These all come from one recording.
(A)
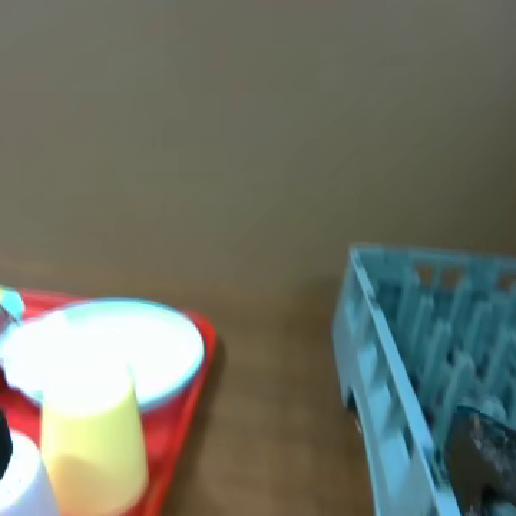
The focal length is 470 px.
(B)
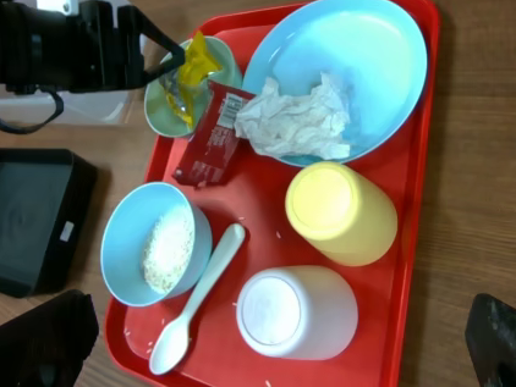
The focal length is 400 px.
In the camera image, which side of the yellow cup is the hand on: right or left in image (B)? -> left
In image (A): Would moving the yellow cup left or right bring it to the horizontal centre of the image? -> right
